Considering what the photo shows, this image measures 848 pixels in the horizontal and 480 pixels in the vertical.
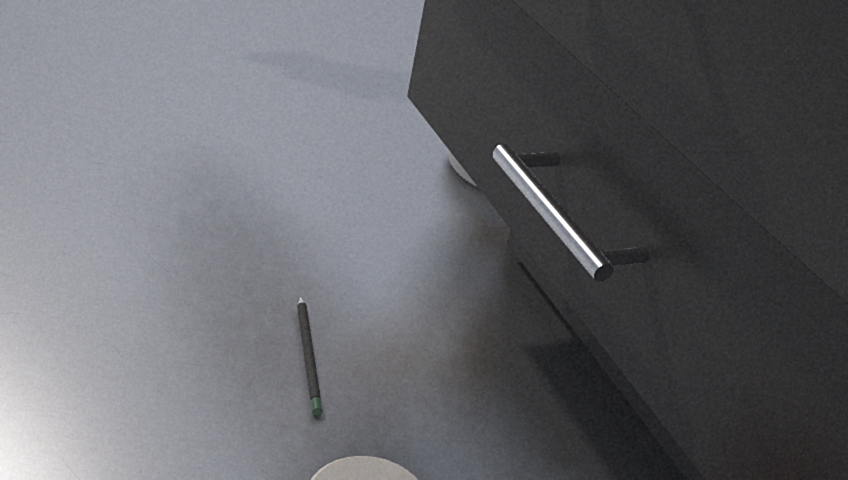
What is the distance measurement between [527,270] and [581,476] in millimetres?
234

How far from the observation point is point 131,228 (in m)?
0.824

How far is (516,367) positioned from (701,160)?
38.7 centimetres

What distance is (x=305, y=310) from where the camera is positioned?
0.765 m

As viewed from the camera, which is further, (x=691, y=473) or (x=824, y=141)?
(x=691, y=473)

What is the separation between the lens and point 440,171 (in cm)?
99.0

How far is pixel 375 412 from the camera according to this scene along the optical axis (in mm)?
698

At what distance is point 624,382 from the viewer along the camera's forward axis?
2.409ft

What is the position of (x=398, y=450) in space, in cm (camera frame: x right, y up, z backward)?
(-1.7, -14.0, -67.2)

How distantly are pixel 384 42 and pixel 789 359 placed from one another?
88.3cm

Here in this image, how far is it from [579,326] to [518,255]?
4.07 inches

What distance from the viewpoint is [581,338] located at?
0.782 meters

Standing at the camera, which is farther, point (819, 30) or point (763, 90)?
point (763, 90)

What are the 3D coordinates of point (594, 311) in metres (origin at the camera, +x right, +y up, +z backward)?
(0.092, -0.039, -0.543)

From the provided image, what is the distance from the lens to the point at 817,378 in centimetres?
40.1

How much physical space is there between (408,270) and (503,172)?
0.240m

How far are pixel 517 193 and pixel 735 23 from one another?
24.4 cm

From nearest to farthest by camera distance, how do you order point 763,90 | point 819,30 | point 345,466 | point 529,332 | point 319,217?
point 819,30 < point 763,90 < point 345,466 < point 529,332 < point 319,217

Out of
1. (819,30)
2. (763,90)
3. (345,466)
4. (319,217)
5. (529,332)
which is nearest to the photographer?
(819,30)

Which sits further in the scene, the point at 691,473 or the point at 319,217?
the point at 319,217

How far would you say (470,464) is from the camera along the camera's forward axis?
67.3cm

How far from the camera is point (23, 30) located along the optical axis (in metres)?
1.082

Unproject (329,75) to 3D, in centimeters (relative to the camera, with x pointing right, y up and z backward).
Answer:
(-10.5, 18.3, -112.3)
